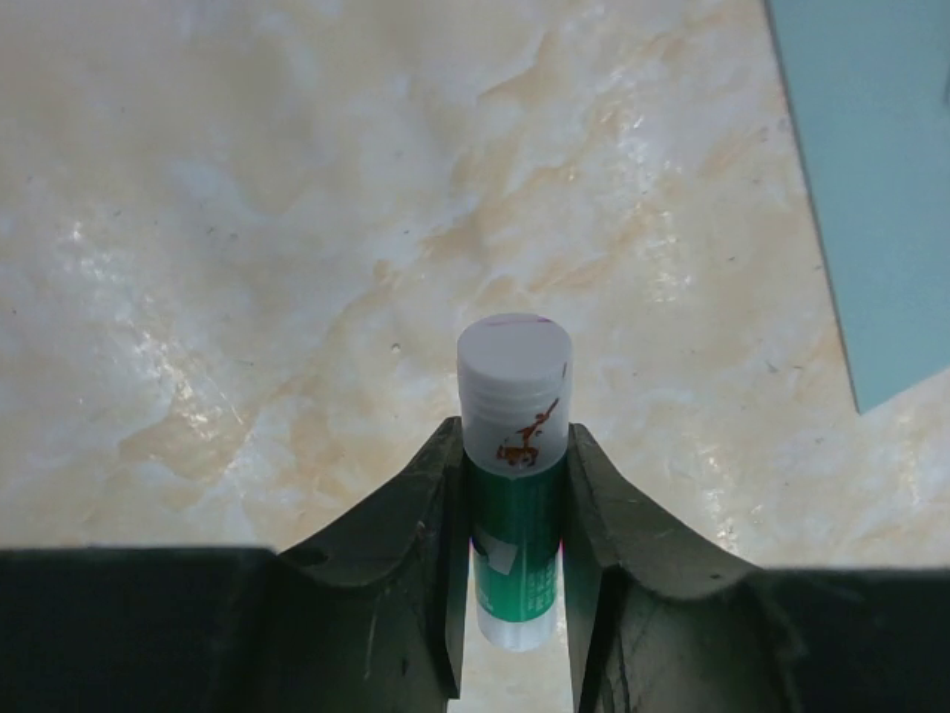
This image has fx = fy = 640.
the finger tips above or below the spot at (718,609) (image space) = above
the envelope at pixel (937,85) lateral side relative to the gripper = right
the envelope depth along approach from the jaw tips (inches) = 4.9
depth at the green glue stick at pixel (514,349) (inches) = 4.1
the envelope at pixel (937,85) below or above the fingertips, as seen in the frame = above
